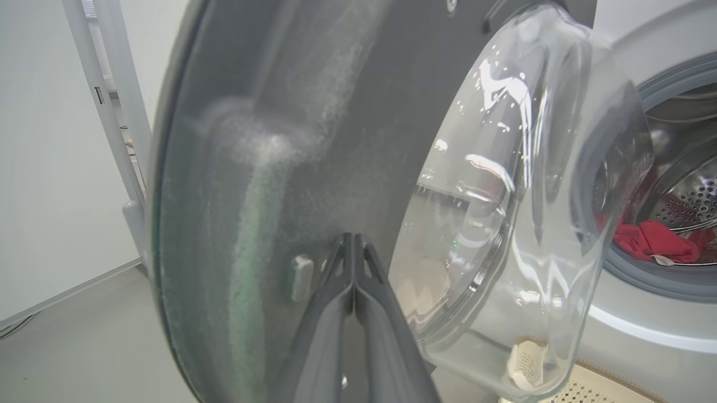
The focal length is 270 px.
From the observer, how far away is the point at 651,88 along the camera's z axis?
29.6 cm

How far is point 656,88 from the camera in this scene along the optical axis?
29.3 centimetres

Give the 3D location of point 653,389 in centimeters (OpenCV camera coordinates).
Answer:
(46.2, 27.9, 39.8)

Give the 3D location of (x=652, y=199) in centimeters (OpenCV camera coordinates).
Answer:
(44.0, -2.1, 39.3)

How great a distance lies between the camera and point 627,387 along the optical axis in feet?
1.364

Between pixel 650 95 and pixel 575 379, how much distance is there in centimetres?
44.2

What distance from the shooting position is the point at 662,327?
0.374m

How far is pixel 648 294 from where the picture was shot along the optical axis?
37.1cm

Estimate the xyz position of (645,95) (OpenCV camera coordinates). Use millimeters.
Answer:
(333, -138, 302)

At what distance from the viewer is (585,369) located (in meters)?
0.431

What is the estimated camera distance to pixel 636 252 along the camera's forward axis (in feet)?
1.345

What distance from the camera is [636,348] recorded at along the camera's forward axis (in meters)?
0.390

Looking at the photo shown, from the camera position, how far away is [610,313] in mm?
405
